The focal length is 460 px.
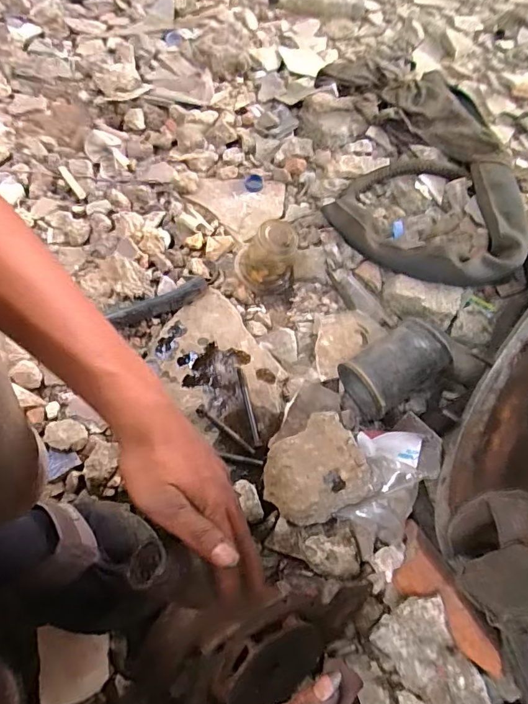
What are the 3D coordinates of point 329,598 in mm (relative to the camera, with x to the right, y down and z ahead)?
(61, 229, 426)

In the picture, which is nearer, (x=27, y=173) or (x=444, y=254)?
(x=444, y=254)

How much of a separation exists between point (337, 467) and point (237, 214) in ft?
1.377

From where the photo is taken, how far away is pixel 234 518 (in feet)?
1.144

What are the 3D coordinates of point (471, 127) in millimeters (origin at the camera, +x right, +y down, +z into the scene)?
(325, -350, 706)

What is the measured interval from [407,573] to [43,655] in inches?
13.80

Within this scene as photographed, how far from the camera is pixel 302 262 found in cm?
67.3

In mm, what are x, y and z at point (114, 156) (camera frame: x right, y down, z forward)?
(-240, -314, 745)

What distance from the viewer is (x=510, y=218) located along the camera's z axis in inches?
24.71

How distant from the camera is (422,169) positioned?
710 mm

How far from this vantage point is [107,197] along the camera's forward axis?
2.381ft

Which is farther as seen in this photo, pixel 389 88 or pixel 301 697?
pixel 389 88

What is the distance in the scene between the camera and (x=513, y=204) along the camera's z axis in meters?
0.628

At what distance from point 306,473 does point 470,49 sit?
0.861 metres

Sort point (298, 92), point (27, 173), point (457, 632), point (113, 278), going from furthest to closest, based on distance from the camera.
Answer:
point (298, 92), point (27, 173), point (113, 278), point (457, 632)

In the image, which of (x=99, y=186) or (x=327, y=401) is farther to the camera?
(x=99, y=186)

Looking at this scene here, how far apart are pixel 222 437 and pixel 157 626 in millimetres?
221

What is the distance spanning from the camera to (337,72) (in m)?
0.766

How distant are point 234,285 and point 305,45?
1.763 feet

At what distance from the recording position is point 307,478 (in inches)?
19.64

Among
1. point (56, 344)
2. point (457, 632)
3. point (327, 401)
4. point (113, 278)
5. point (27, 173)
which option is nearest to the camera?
point (56, 344)

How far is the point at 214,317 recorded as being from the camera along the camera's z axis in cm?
61.2

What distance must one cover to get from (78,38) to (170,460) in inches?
35.36
